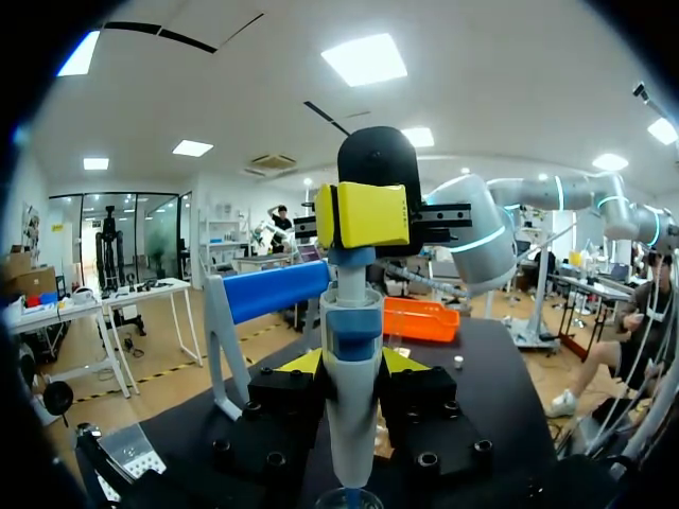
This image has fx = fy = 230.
How far does the small white stopper located at x=459, y=362 lie from the point of view of this shot?
Options: 0.3 m | 0.5 m | 0.2 m
0.5 m
Tell me the distance between the camera and the orange tray located at x=419, y=317.
Options: 1.0 m | 0.7 m
0.7 m
What is the depth value of the spot at x=166, y=178?
Options: 3.7 m | 0.8 m | 2.2 m | 1.3 m
3.7 m
I need to know which of the pipette stand located at x=225, y=350 and the spot at x=278, y=134 is farther from the camera.
Options: the spot at x=278, y=134 | the pipette stand located at x=225, y=350
the spot at x=278, y=134
nearer the camera? the spot at x=375, y=151 or the spot at x=203, y=228
Options: the spot at x=375, y=151 | the spot at x=203, y=228
the spot at x=375, y=151
Please tell me the depth of the spot at x=316, y=122 as seen from the camera.
Options: 9.4 m | 1.3 m | 2.5 m | 4.9 m
2.5 m
